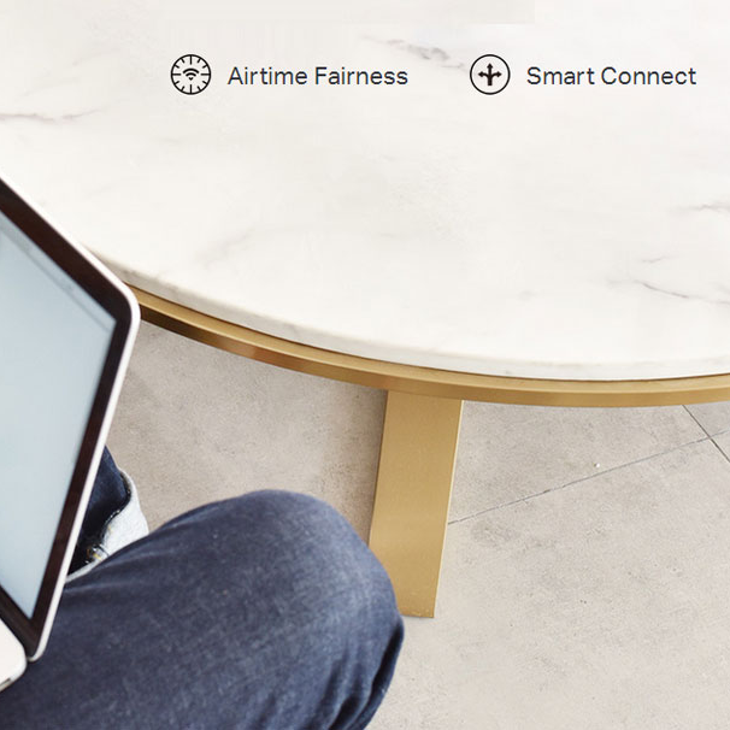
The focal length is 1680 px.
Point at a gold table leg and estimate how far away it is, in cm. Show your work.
Position in the image: (414, 494)
Edge pixels: (406, 613), (421, 396)
Apparent size = √((421 - 406)² + (613 - 396)²) = 218 px
True size ≈ 21.1 cm
Distance from the camera = focal length × true size / apparent size = 1680 × 21.1 / 218 = 162.6 cm
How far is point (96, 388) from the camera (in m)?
0.885
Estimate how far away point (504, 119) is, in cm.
124.4
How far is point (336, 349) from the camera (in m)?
1.109
